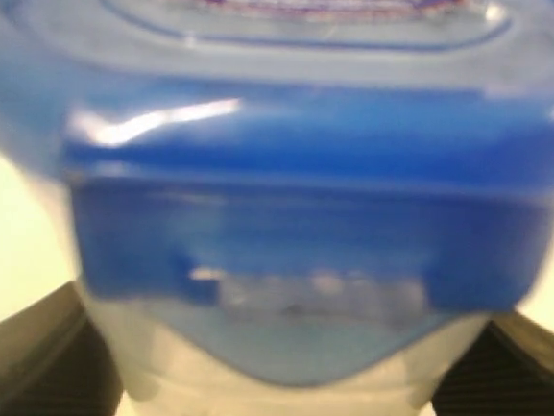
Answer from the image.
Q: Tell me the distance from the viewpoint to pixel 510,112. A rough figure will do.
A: approx. 0.26 metres
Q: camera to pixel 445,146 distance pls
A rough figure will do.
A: approx. 0.26 metres
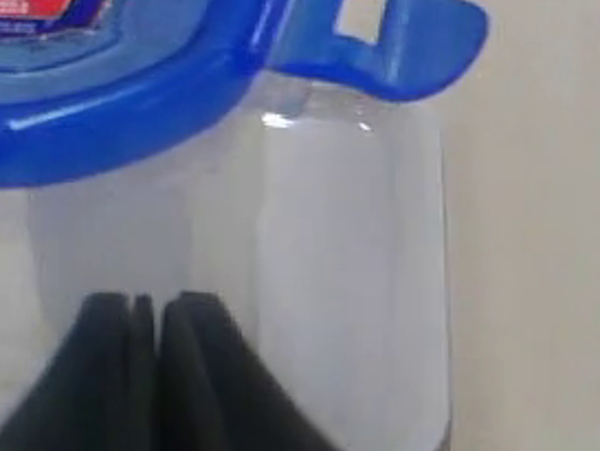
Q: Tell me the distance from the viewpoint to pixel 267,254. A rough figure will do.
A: approx. 0.36 metres
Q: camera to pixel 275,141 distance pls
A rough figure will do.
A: approx. 0.41 metres
